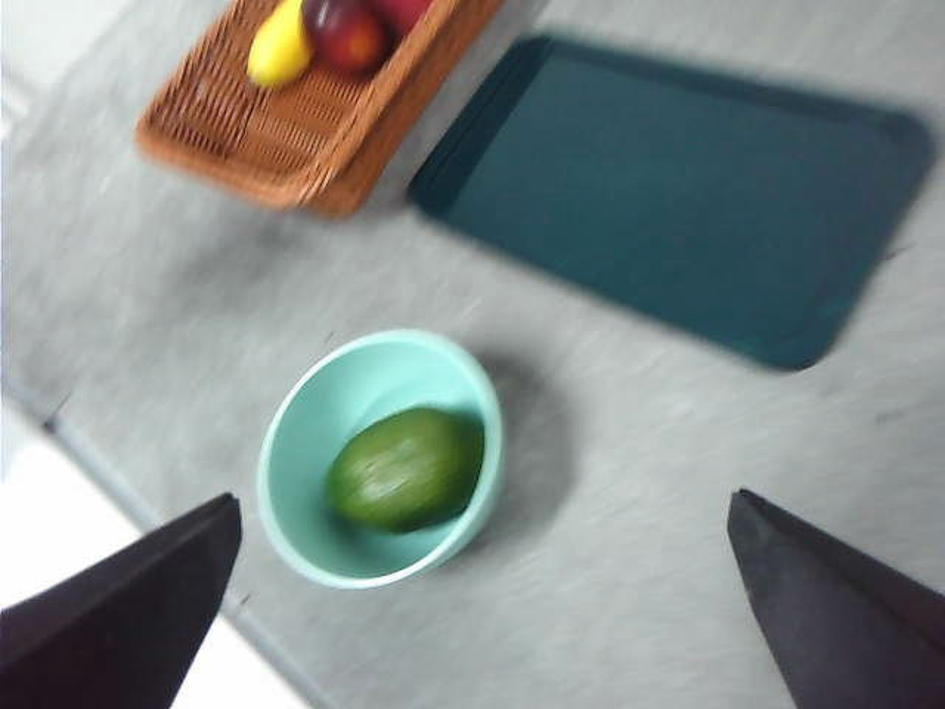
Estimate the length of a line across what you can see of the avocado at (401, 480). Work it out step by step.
Physical size ≈ 5.7 cm
Edges: (390, 531), (417, 408)
Size in pixels = √((417 - 390)² + (531 - 408)²) = 126 px
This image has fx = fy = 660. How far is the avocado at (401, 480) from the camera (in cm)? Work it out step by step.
Depth = focal length · physical size / size in pixels = 660 · 5.7 / 126 = 29.9 cm
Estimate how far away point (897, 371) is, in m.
0.297
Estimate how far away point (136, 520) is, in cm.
40.6
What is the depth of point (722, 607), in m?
0.280
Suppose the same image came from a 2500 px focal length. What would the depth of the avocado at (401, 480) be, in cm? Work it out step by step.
Depth = focal length · physical size / size in pixels = 2500 · 5.7 / 126 = 113.1 cm
